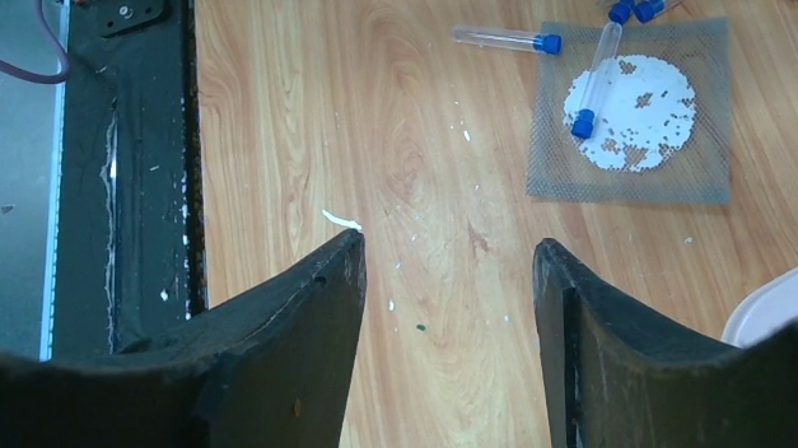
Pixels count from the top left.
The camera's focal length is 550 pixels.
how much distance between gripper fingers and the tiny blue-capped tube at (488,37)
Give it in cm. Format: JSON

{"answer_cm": 27.4}

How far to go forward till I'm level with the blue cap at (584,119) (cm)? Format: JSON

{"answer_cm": 17.5}

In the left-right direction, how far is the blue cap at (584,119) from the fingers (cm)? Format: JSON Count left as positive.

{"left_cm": -8.0}

